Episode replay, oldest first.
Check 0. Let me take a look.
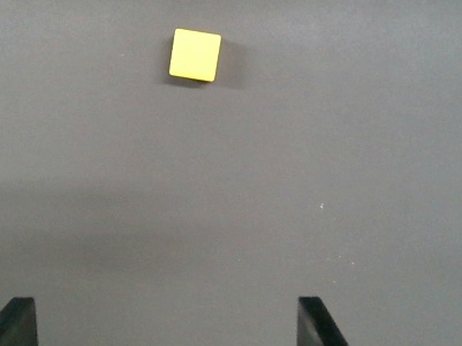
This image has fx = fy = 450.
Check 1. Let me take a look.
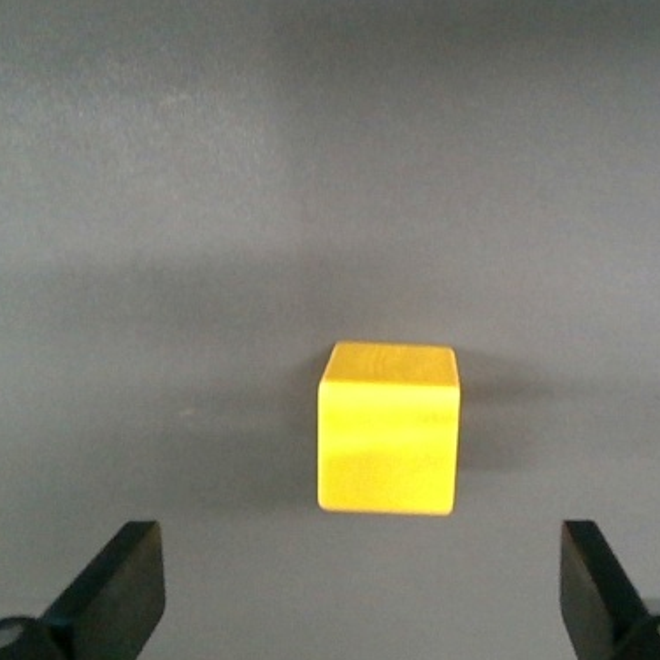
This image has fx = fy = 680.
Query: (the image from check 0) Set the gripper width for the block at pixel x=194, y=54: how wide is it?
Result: 5.2 cm
